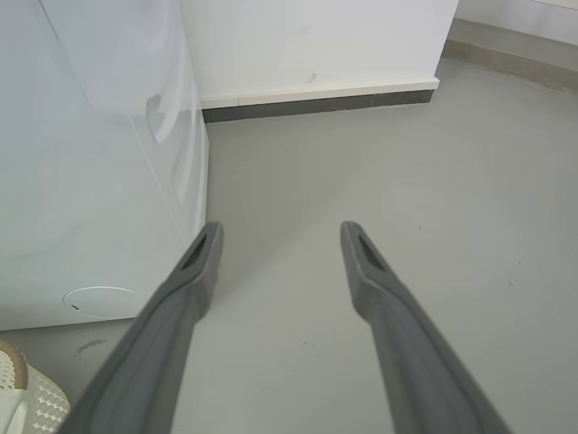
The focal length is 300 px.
> distance from the point at column 174, row 193 to the dark skirting strip near column 313, row 102?
(A) 61.8 cm
(B) 129.3 cm
(A)
> Is the dark skirting strip near column 313, row 102 further back in the scene than the point at column 174, row 193?
(A) Yes
(B) No
(A)
> is the point at column 187, row 93 more distant from the lens than the point at column 227, row 311
(A) No
(B) Yes
(B)
